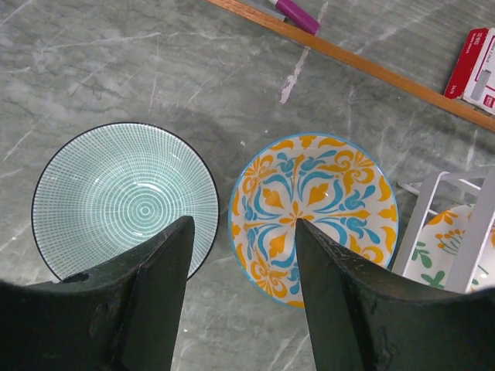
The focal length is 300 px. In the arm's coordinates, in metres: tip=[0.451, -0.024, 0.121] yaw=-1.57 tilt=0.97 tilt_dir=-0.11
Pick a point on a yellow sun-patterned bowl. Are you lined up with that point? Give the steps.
Yellow sun-patterned bowl: pixel (315, 178)
Spot straight below the gripper: (237, 223)
Offset right in the picture: about 0.067 m
Offset up in the picture: about 0.035 m
Picture right, in the arm's axes = (cos(yaw), sin(yaw)) = (cos(-1.57), sin(-1.57)) = (0.001, -1.000)
Picture up, in the arm's axes = (-sin(yaw), cos(yaw)) = (1.000, 0.001)
Move = offset right * picture right + offset up * picture up = 0.067 * (0.001, -1.000) + 0.035 * (1.000, 0.001) = (0.035, -0.067) m
Target = tip + move = (0.451, -0.024) + (0.035, -0.067) = (0.486, -0.091) m
Distance to move = sqrt(0.035^2 + (-0.067)^2) = 0.076 m
Lined up (within 0.02 m)? 0.076 >= 0.02, so no
